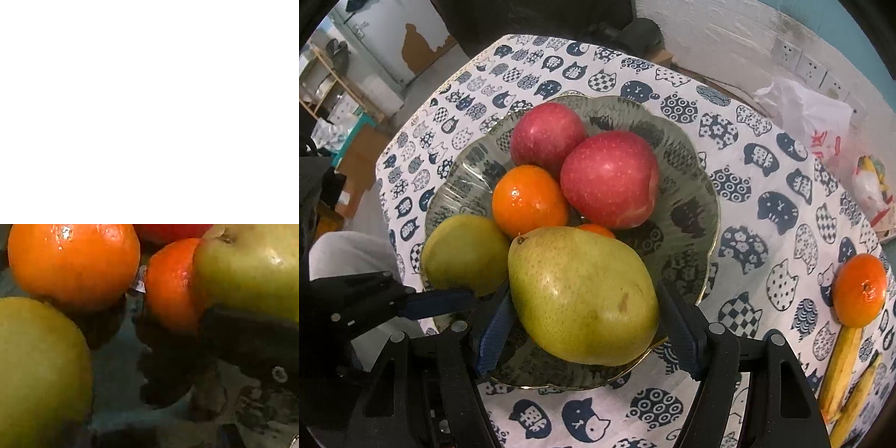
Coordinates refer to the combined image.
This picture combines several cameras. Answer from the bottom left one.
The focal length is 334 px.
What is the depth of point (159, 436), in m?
0.17
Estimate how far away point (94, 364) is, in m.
0.18
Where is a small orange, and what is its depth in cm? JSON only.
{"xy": [172, 285], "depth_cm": 14.3}
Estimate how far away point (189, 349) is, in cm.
18.7
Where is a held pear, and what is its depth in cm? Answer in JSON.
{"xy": [276, 272], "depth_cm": 9.9}
